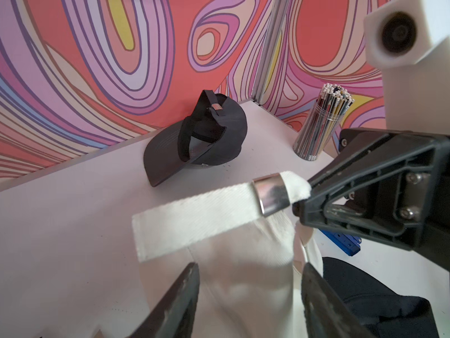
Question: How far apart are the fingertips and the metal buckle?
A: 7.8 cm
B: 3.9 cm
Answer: B

